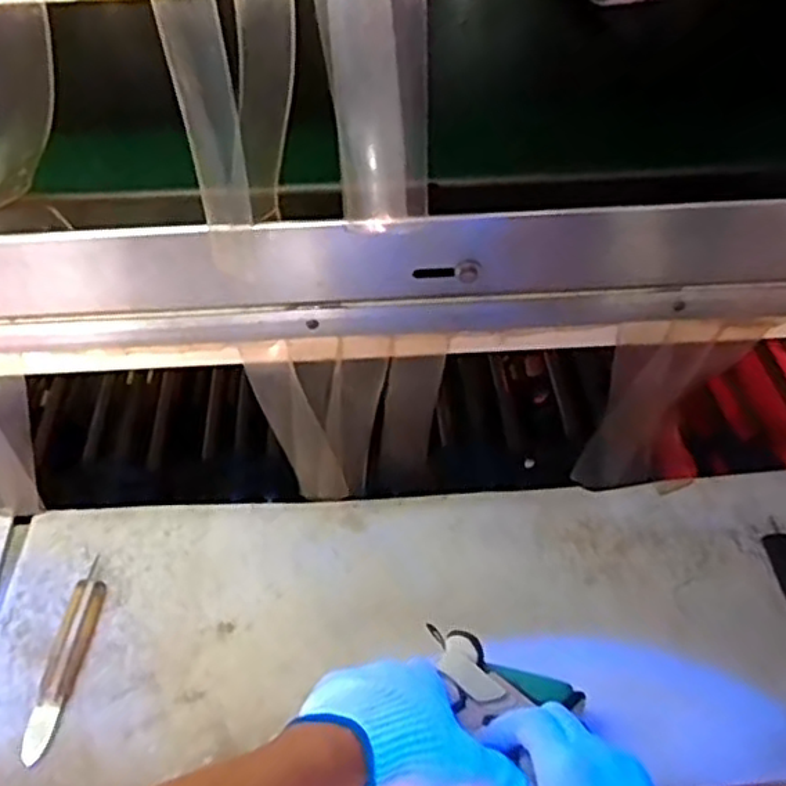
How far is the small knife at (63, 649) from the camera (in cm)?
72.4
